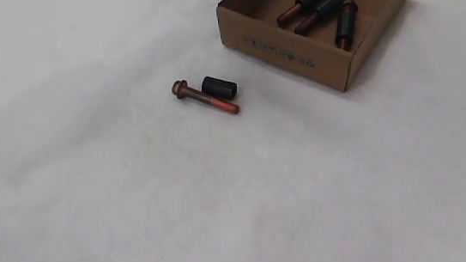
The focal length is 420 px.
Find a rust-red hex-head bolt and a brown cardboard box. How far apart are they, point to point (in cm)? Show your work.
Rust-red hex-head bolt: at (182, 91), depth ≈ 44.2 cm
Brown cardboard box: at (268, 44), depth ≈ 42.8 cm
Difference across the image ≈ 9.9 cm
Depth difference = 44.2 - 42.8 = 1.4 cm
Total distance = √(difference across the image² + depth difference²) = √(9.9² + 1.4²) = 10.0 cm
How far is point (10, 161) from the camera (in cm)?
44.9
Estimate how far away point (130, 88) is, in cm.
47.2
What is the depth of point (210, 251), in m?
0.372
